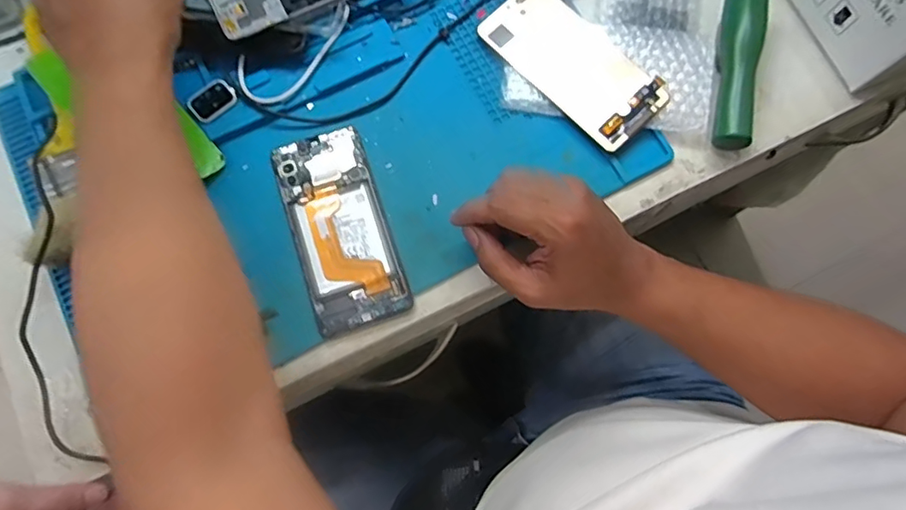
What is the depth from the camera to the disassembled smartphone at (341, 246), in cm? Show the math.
Edge pixels: (306, 138), (368, 324)
Real size across the line of sight ≈ 15.2 cm
Size in the image = √((368 − 306)² + (324 − 138)²) = 196 px
Focal length ≈ 540 px
Depth = focal length × real size ÷ size in the image = 540 × 15.2 ÷ 196 = 41.9 cm
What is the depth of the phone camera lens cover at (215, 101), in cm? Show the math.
Edge pixels: (193, 115), (232, 87)
Real size across the line of sight ≈ 4.0 cm
Size in the image = √((232 − 193)² + (115 − 87)²) = 48 px
Depth = focal length × real size ÷ size in the image = 540 × 4.0 ÷ 48 = 45.0 cm
